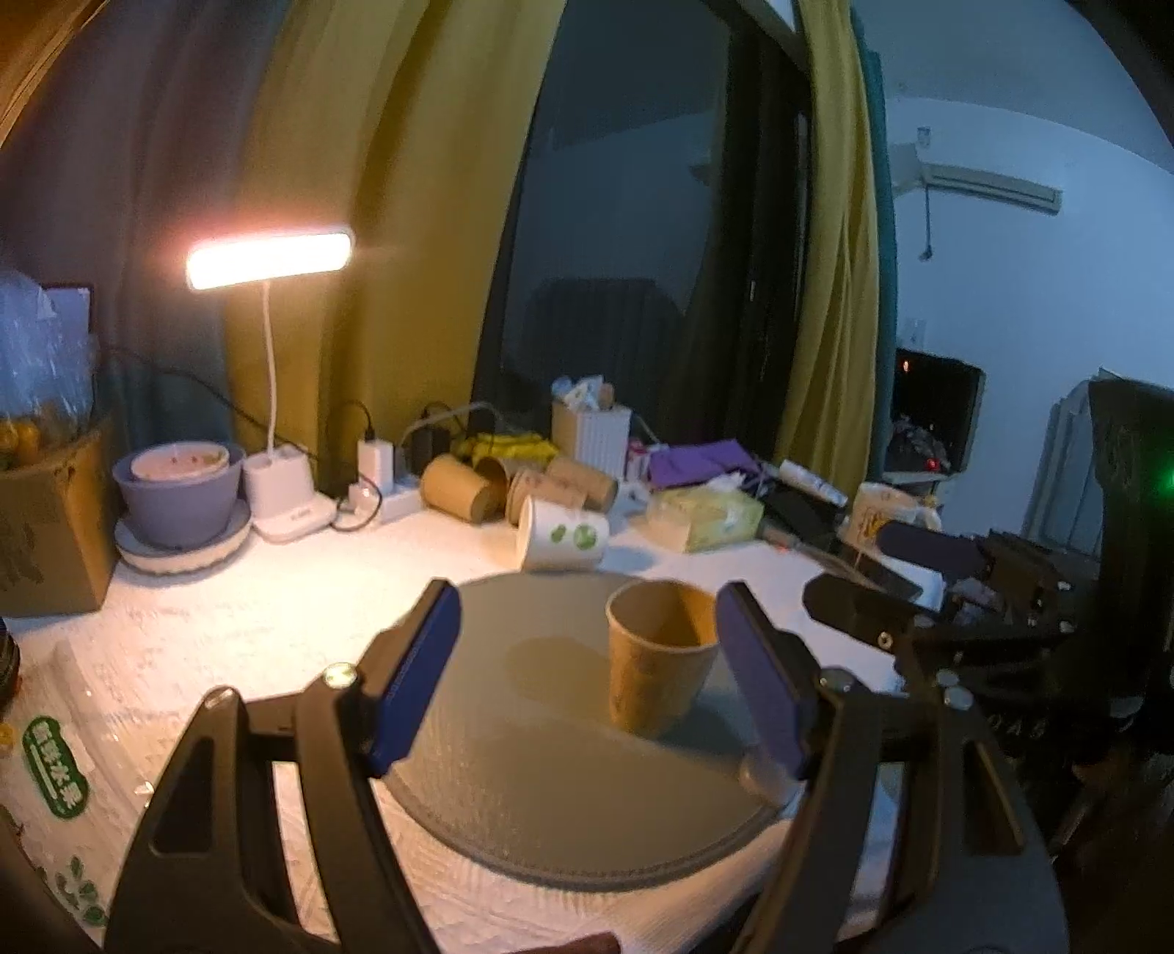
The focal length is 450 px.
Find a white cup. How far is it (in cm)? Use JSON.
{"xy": [556, 538], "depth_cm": 42.1}
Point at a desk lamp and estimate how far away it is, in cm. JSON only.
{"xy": [287, 508], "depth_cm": 43.5}
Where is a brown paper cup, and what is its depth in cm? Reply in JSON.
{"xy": [662, 627], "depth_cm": 28.1}
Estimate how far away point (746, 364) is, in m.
1.18
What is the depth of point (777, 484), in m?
0.68
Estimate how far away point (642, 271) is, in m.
0.96
